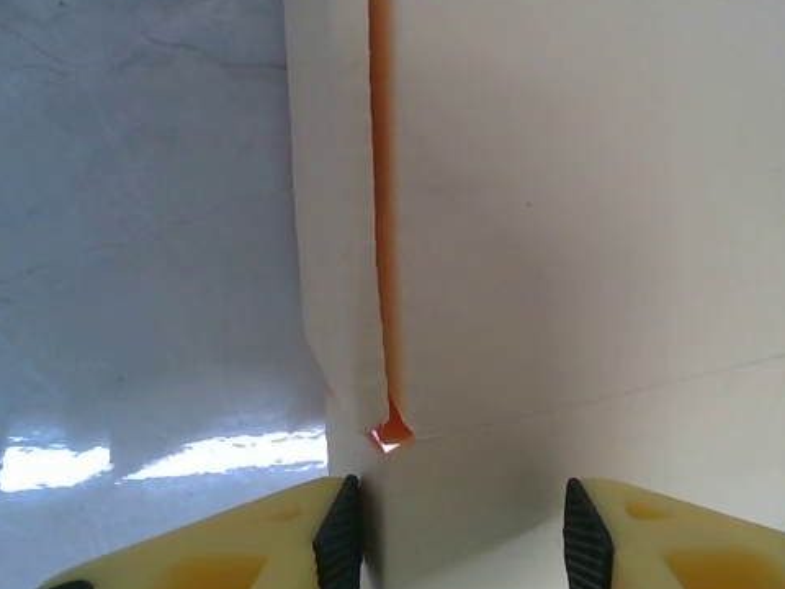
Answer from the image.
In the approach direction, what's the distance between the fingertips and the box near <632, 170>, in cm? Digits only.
2.0
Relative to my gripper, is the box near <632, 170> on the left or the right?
right
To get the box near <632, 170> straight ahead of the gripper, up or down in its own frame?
up
